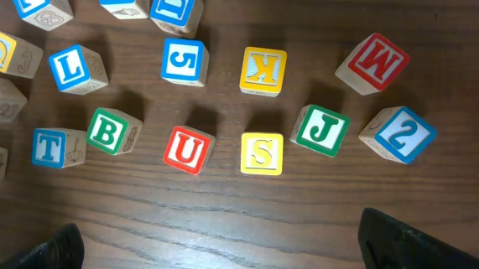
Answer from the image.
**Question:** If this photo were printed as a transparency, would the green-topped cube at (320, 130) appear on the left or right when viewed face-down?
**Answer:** left

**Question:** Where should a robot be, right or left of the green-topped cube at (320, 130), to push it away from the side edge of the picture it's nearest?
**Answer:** right

